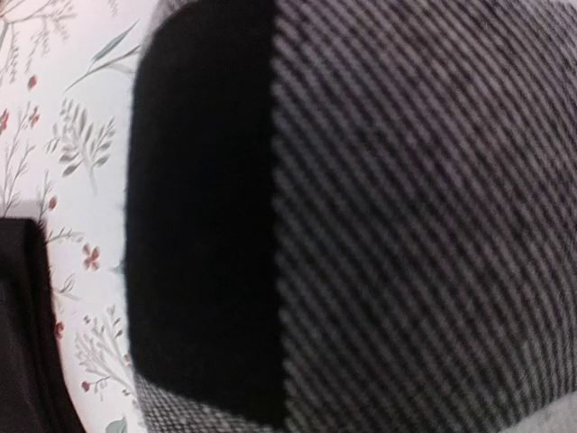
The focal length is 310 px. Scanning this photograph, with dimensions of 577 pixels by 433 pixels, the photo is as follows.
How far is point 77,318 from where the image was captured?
0.119 meters

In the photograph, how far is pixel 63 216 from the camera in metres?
0.119

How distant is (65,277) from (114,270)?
3.8cm

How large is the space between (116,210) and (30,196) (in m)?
0.073

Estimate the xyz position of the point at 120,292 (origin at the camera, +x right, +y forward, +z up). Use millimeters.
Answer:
(-71, 112, -32)

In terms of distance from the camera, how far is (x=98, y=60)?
0.373ft

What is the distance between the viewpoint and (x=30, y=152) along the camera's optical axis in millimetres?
125

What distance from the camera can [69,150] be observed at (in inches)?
4.62

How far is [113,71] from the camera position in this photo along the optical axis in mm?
111

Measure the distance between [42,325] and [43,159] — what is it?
8.7 centimetres

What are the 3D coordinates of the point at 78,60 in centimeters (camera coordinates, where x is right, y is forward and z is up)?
(-10.7, 11.7, 7.8)

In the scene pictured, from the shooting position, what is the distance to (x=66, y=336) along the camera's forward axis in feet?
0.400

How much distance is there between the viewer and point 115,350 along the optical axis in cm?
11.4

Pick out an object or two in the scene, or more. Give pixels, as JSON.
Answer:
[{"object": "checked shirt", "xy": [406, 198]}]

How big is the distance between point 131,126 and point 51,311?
10.8 cm
